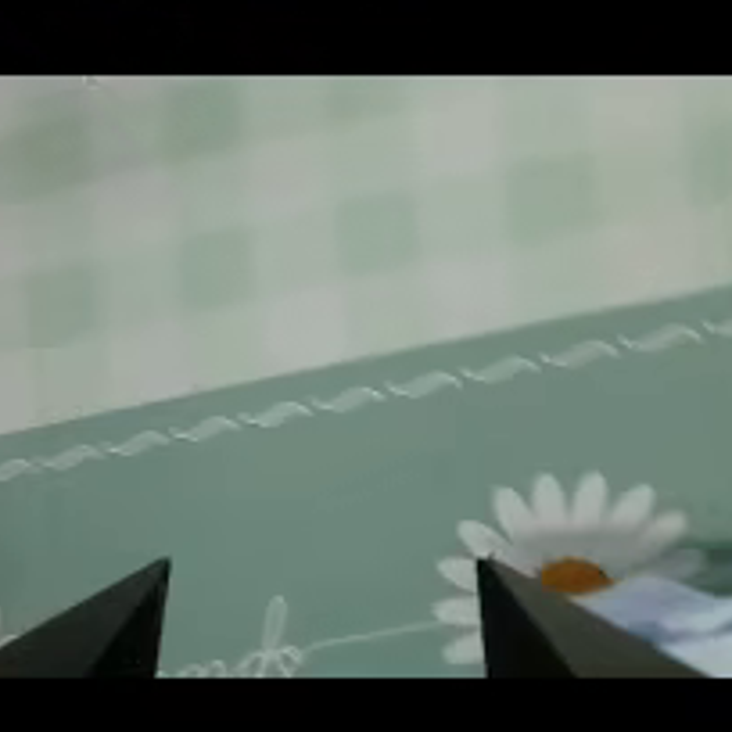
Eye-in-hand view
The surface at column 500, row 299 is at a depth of 39.9 cm.
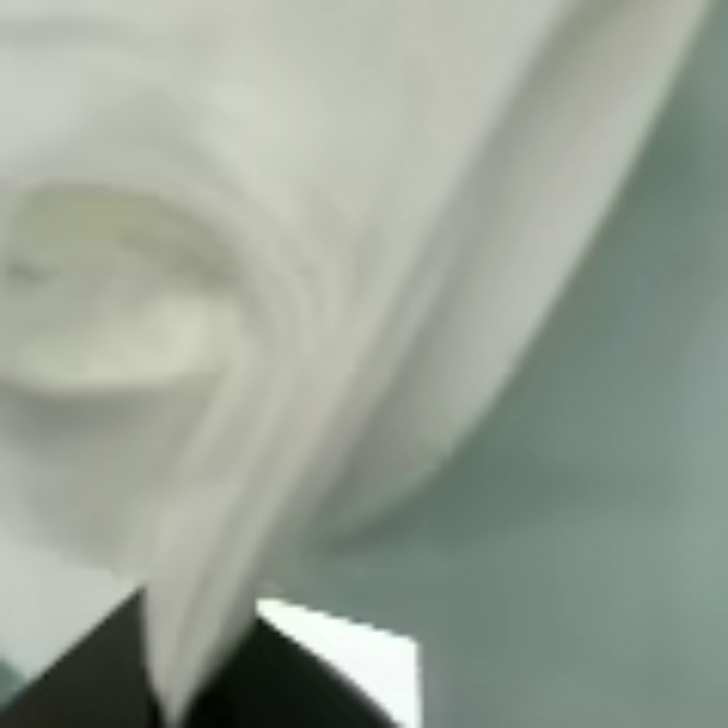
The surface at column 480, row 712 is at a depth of 24.9 cm.
